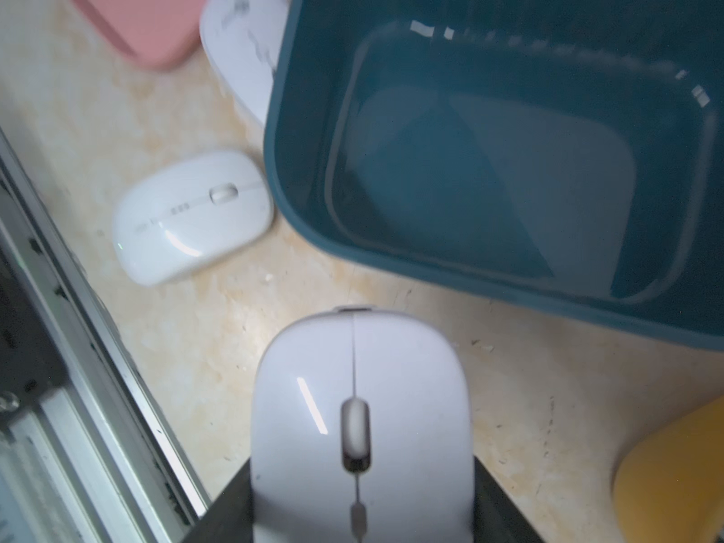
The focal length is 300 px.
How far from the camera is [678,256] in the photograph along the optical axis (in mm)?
169

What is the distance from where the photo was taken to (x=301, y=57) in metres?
0.13

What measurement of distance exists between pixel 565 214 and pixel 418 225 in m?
0.09

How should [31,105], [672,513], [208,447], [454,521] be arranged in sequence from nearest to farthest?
[454,521] → [672,513] → [208,447] → [31,105]

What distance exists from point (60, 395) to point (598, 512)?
35.7 centimetres

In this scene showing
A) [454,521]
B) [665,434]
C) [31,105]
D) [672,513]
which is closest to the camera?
[454,521]

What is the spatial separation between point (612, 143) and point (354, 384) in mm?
206

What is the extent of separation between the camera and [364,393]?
0.06 m

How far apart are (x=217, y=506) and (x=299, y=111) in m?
0.14

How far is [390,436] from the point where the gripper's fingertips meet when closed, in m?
0.04

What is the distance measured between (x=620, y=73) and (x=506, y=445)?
21.1cm

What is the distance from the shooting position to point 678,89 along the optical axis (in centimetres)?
17.2

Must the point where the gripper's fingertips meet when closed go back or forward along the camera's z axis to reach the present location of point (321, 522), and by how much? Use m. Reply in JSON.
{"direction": "back", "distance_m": 0.032}

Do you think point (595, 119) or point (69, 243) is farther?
point (69, 243)

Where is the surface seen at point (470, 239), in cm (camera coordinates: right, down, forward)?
(6.6, -1.8, 18.4)

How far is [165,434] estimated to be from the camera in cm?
20.8

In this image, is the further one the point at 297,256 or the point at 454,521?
the point at 297,256

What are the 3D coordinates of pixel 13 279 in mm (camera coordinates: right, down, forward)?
(-249, 6, 221)

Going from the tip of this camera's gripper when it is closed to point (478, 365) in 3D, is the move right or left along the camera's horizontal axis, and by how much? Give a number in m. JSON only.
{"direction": "right", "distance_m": 0.069}

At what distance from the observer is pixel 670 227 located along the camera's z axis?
17.1 centimetres

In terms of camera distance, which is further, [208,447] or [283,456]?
[208,447]

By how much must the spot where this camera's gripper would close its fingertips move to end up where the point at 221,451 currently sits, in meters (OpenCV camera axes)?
(-0.096, 0.058, 0.108)

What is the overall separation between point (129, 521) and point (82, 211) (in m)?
0.20

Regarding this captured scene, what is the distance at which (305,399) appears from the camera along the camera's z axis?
0.07 m

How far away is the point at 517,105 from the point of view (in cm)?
18.4

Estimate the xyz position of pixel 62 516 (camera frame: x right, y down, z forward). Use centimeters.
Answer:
(-20.9, 16.0, 20.9)

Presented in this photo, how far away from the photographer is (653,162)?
0.17 meters
